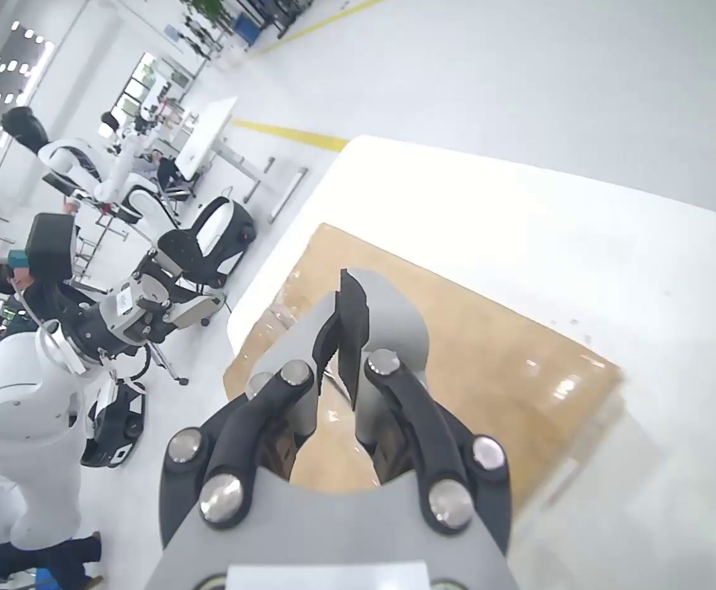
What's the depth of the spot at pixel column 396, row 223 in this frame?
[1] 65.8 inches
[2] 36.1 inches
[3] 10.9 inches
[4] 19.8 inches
[4]
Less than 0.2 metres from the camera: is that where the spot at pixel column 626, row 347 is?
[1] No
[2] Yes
[1]
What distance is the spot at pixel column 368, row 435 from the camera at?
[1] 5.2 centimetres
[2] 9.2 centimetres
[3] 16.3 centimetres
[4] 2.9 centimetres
[2]
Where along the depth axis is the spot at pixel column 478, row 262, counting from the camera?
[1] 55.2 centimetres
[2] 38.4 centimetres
[2]
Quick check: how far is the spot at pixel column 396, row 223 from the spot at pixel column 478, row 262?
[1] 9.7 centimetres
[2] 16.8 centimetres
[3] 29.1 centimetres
[2]
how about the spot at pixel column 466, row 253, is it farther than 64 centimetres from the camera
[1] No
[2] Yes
[1]
